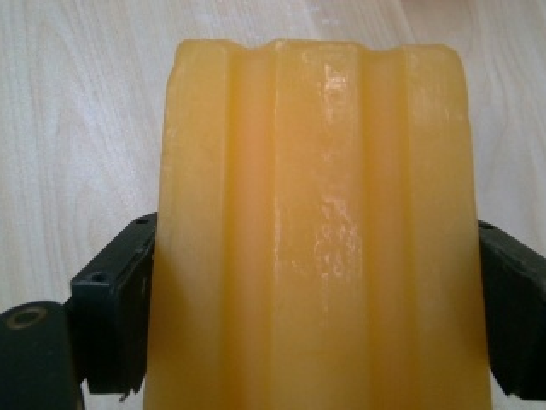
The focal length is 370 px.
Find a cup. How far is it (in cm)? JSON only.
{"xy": [319, 231], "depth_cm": 7.5}
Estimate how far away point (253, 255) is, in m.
0.075
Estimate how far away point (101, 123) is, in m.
0.166
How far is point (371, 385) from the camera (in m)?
0.071
